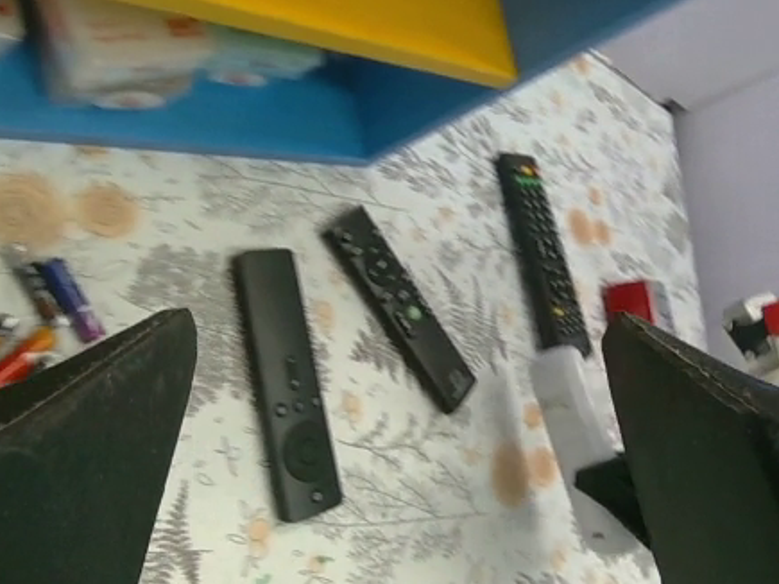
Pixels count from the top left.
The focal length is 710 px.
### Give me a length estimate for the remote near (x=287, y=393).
About 14.7 cm

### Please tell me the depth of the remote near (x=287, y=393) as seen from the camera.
About 38.6 cm

